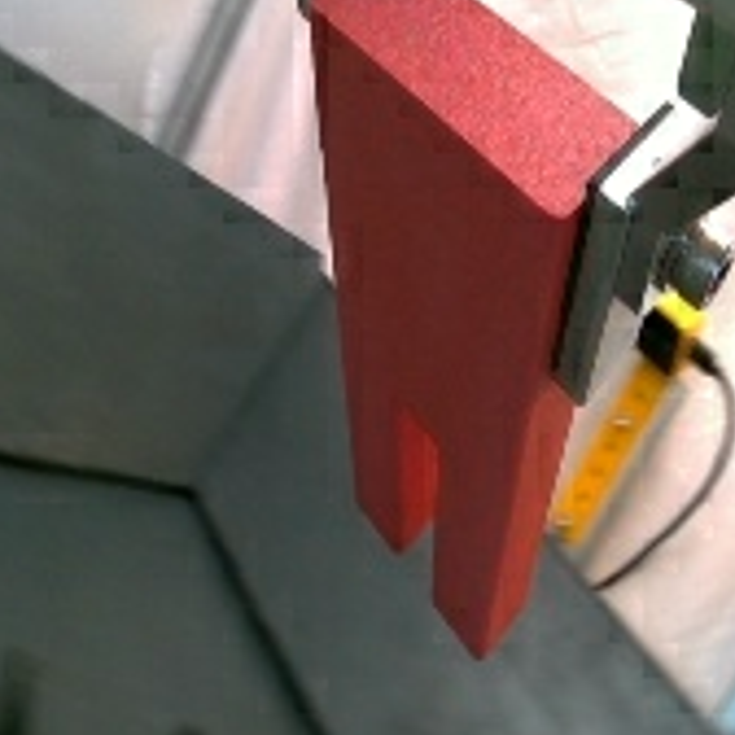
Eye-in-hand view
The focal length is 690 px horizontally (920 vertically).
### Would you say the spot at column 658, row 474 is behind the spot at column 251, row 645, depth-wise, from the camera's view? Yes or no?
yes

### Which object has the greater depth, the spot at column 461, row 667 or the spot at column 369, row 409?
the spot at column 461, row 667

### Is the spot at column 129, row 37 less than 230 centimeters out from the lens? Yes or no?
yes

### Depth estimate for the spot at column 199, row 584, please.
50.0 centimeters

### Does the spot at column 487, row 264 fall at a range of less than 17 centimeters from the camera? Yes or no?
yes

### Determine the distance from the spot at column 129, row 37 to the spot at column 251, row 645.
80.0 centimeters

